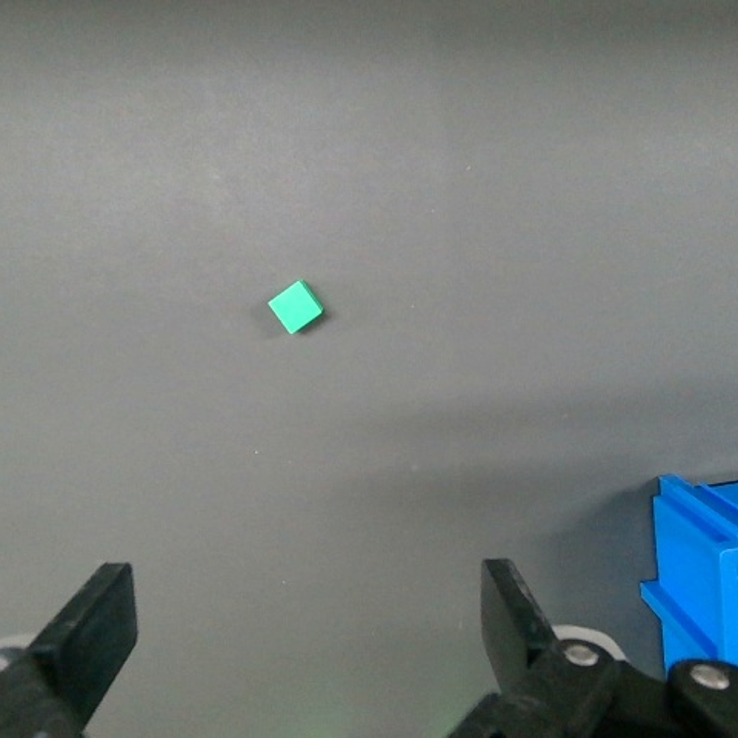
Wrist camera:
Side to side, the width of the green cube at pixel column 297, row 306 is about 38 mm.
